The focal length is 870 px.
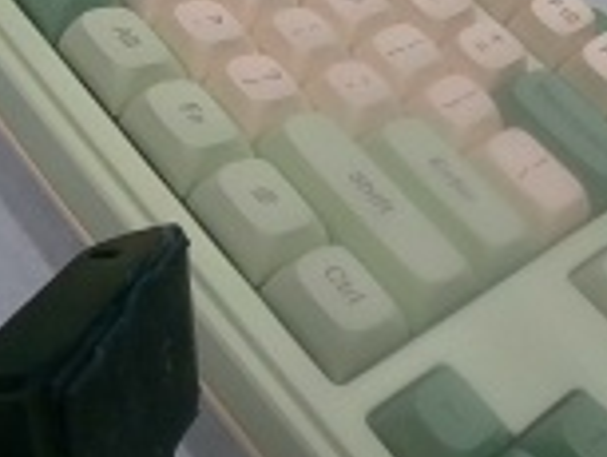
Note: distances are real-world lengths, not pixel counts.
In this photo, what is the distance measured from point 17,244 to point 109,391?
0.108m

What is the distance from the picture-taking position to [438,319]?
0.527 feet

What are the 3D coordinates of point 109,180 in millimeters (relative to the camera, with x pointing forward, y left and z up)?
(169, 36, 9)

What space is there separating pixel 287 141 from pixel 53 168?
4.6 cm

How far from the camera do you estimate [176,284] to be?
97 millimetres

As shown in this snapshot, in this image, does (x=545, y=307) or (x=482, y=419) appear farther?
(x=545, y=307)

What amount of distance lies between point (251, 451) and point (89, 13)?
0.308 feet

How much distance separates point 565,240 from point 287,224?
6.2 centimetres

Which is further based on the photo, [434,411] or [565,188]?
[565,188]

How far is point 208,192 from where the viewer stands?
16.4cm

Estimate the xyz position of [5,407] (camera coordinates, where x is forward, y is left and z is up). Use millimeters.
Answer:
(67, 22, -13)

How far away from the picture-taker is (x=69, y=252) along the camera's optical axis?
0.589 ft

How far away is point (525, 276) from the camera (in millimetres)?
171

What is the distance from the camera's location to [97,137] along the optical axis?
0.566 ft

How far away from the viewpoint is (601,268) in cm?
17.2

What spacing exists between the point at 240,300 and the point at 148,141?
38 millimetres

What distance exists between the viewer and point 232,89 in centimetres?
18.0

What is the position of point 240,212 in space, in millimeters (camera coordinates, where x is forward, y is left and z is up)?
(160, 11, 3)

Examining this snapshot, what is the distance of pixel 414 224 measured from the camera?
0.166 m

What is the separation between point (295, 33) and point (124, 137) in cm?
4.5
